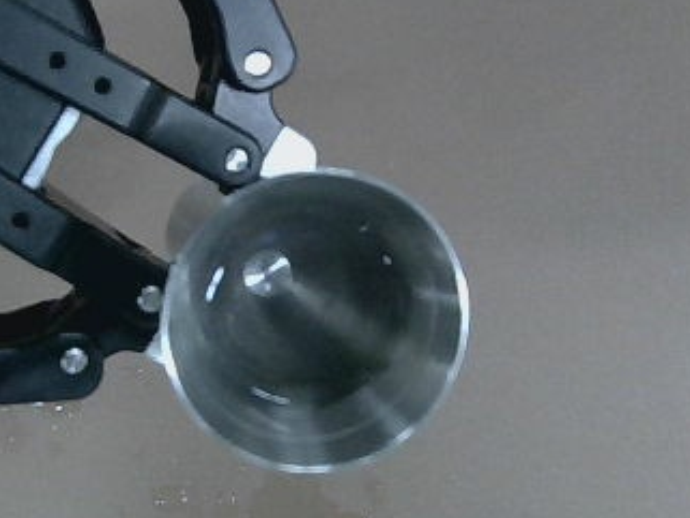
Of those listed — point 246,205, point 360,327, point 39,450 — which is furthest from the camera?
point 39,450

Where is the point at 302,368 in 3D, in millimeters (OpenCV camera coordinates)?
(-8, 20, 181)

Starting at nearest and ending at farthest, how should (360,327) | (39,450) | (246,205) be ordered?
(246,205) → (360,327) → (39,450)

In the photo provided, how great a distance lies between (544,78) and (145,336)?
23.3 cm

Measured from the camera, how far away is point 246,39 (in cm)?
19.7

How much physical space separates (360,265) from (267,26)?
2.16 inches

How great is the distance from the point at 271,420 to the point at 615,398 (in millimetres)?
244

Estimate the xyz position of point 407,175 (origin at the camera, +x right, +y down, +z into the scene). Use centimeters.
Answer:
(2.3, -3.2, 38.0)

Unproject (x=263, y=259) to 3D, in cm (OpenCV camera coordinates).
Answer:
(-1.5, 0.0, 18.1)

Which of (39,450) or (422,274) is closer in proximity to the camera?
(422,274)

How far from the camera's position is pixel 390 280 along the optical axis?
0.569ft

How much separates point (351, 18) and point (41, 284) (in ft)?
0.513

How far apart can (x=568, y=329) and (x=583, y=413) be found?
3.2 centimetres

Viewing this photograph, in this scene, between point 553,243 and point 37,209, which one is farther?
point 553,243

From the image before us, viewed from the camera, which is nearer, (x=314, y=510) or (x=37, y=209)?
(x=37, y=209)

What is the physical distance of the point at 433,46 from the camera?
0.382 meters

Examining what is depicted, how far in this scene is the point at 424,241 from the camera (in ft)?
0.530

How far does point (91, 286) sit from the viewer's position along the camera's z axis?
0.628 feet

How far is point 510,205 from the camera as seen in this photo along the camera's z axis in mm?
382

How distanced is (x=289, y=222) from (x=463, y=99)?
0.727 feet

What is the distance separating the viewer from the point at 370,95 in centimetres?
38.0

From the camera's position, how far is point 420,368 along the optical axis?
6.59 inches

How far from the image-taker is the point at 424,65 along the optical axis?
15.01 inches
